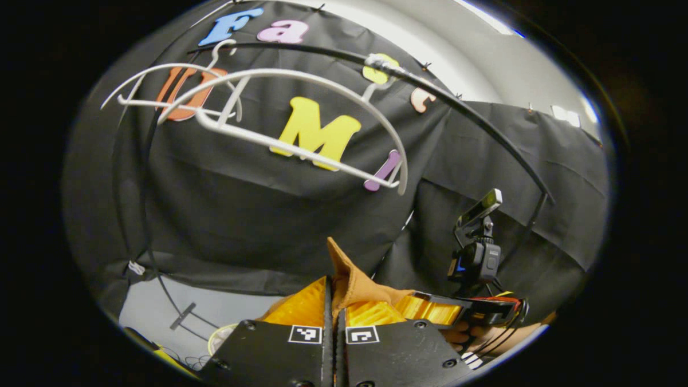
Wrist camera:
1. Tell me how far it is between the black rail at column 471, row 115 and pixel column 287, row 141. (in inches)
It comes to 27.3 inches.
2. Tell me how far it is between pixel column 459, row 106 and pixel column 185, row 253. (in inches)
It comes to 50.8 inches.
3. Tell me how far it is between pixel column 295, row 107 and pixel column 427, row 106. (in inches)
It comes to 28.7 inches.
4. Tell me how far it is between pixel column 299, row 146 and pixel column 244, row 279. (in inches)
It comes to 39.3 inches.
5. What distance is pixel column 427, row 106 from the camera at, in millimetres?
Close to 870 millimetres.
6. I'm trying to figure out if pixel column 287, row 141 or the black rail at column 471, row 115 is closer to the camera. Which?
The black rail at column 471, row 115 sits closer.
